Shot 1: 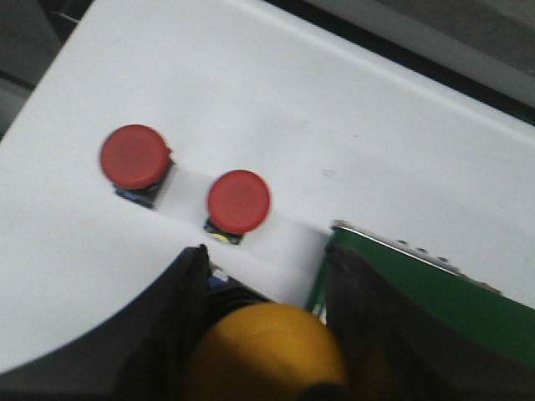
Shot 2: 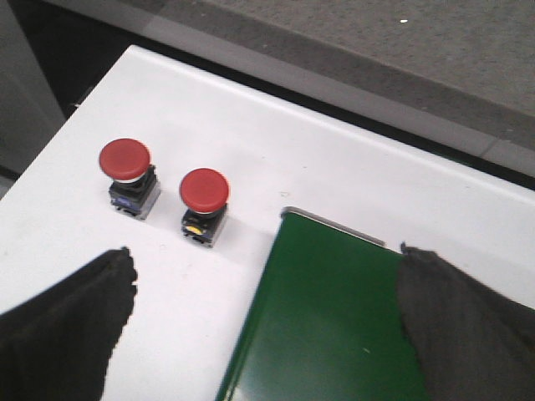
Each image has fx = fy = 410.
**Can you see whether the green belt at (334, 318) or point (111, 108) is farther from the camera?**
Point (111, 108)

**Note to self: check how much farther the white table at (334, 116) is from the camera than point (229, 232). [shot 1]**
0.103 m

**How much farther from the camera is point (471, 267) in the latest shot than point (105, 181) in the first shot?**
0.083 m

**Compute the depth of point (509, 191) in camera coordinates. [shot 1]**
0.347 m

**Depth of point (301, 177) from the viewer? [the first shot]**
0.324 m

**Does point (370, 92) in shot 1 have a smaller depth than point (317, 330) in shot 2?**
No

